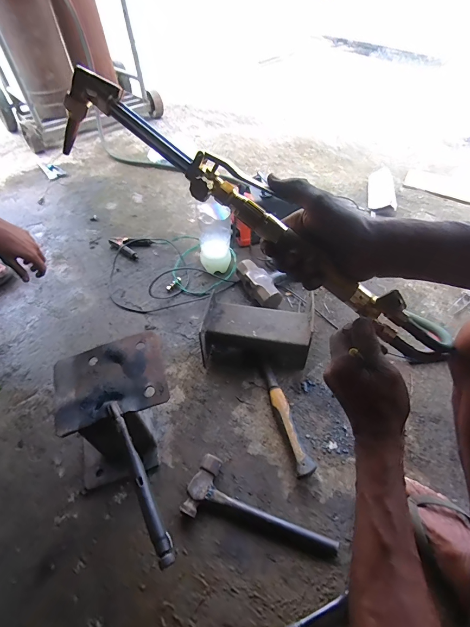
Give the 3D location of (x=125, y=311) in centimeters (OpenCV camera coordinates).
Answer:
(-30.5, -0.7, 91.0)

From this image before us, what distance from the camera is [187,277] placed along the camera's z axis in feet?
3.242

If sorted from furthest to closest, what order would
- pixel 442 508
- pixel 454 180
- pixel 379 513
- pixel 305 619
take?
1. pixel 454 180
2. pixel 442 508
3. pixel 305 619
4. pixel 379 513

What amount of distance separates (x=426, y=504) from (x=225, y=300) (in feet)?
2.037

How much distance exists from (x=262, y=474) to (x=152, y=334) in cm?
33.9

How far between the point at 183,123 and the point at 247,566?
1.941 m

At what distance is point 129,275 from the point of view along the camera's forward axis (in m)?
1.007

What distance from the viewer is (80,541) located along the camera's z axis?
565mm

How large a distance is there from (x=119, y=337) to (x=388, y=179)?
1.303 m

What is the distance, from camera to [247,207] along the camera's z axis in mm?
354

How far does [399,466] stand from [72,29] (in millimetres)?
1949

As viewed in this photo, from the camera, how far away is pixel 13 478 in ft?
2.078

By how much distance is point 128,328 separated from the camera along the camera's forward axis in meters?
0.874

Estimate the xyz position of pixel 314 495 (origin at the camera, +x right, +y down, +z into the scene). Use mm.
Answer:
(144, 328, 593)

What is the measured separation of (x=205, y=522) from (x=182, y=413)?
0.695 ft

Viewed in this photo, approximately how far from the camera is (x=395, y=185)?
141.6 cm

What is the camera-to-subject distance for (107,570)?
1.766 feet

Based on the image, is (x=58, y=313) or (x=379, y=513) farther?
(x=58, y=313)

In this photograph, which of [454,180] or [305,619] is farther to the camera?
[454,180]

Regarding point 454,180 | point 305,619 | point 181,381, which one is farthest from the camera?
point 454,180

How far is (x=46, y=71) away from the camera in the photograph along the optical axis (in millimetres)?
1448

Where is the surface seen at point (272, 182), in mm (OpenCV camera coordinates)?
(39, -136, 341)
